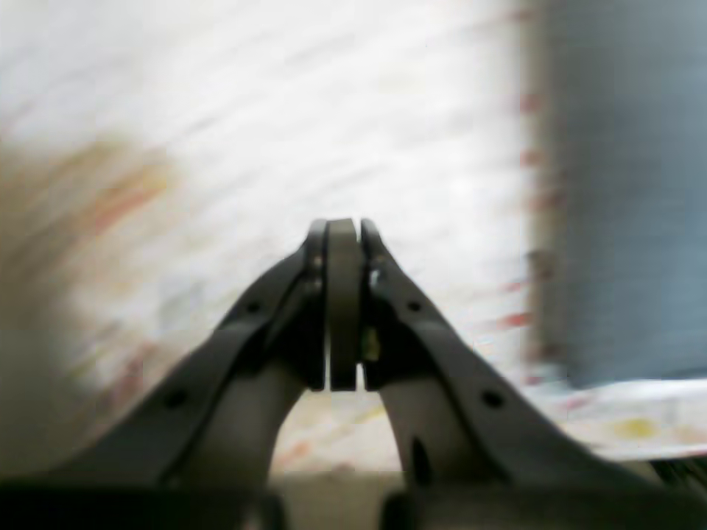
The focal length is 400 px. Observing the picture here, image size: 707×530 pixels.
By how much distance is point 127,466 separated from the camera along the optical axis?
51 millimetres

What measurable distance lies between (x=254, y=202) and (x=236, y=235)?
0.74 inches

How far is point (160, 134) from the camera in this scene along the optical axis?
0.188 metres

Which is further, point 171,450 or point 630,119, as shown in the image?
point 630,119

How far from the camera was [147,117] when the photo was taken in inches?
7.34

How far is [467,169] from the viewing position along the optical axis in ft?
0.629

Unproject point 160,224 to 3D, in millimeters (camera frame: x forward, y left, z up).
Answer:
(197, 97, 20)

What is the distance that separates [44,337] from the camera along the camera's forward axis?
214mm

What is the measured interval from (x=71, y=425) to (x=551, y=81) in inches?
12.33

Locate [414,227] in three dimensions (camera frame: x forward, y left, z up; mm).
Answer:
(198, -30, 18)

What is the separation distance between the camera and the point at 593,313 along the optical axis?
0.201 metres

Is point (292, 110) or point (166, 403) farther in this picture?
point (292, 110)

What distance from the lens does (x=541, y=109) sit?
18.3cm

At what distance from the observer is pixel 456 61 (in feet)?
0.594

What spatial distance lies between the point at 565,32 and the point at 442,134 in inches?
2.55

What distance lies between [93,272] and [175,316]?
1.86 inches

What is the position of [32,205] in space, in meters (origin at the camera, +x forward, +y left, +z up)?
(0.196, 0.163, 0.030)

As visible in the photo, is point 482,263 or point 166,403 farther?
point 482,263

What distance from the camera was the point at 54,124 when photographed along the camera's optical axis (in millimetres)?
187

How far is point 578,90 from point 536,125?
0.022 m

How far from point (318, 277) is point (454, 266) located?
11.9 centimetres
